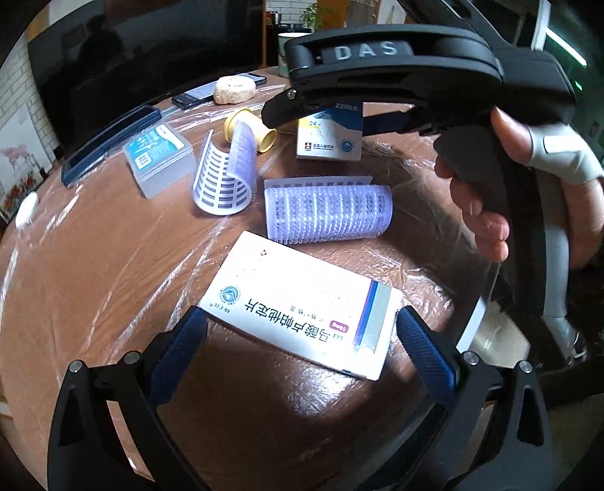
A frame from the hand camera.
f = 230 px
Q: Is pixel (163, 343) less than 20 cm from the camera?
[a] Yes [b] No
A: a
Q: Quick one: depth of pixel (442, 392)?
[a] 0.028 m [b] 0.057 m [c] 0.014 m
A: b
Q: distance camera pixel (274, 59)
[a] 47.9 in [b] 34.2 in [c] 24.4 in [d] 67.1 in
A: a
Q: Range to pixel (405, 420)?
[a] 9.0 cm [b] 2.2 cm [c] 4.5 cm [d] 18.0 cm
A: a
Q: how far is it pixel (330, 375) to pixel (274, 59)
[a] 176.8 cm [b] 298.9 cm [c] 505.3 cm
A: a
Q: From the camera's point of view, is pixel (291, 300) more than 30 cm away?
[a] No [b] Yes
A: a
